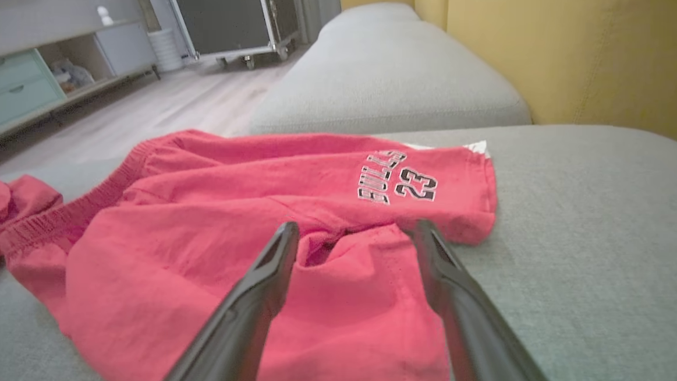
what is distance of point <150, 239> to the camera
(in m) Digits only.
=> 0.19
Distance from camera: which is greater, point <68, 295> or point <80, 10>?
=> point <80, 10>
ok so point <225, 42> and point <85, 170>, which one is further away from the camera in this shot
=> point <225, 42>
Report the depth value at point <36, 34>. (in m) Digits only.
=> 1.99
Give me the range from the camera to point <130, 103>. (in m) Digits only.
=> 2.14
